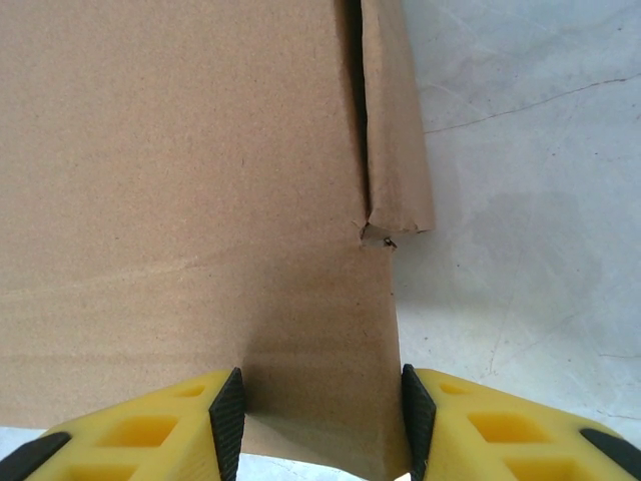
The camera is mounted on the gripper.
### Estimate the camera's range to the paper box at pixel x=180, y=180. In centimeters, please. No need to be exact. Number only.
12

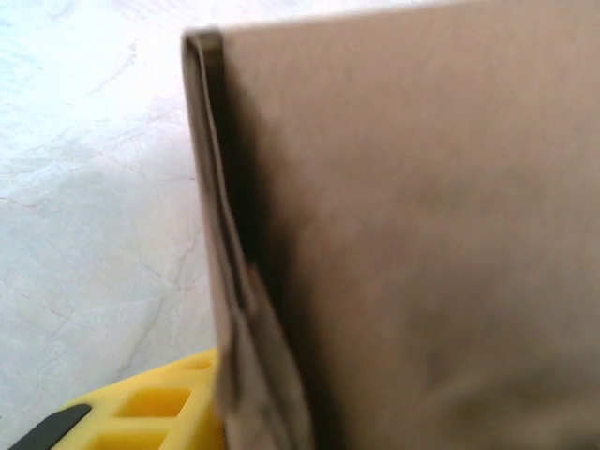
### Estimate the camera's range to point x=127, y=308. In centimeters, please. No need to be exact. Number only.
18

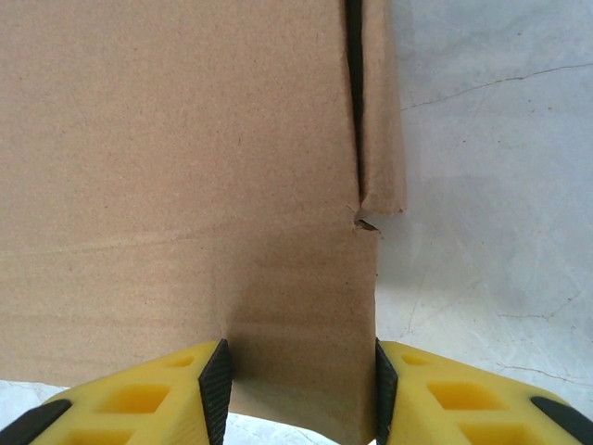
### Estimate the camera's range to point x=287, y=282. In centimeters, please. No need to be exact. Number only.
9

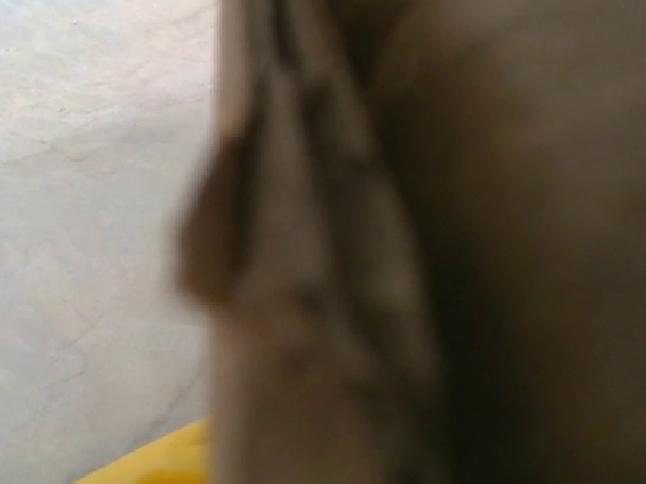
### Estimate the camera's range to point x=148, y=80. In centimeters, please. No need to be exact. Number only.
24

